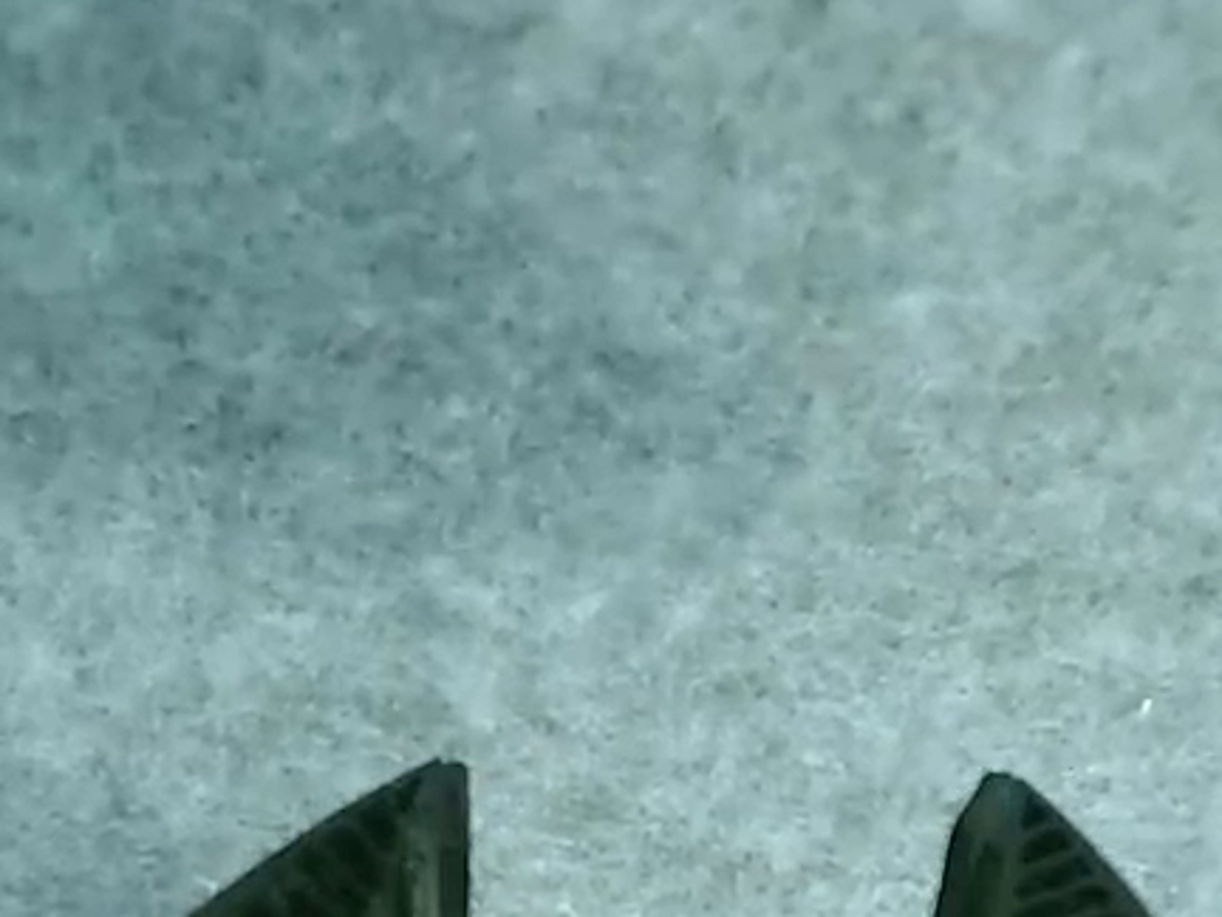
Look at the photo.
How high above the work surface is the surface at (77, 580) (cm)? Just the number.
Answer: 0.0
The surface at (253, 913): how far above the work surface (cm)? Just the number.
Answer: 6.1
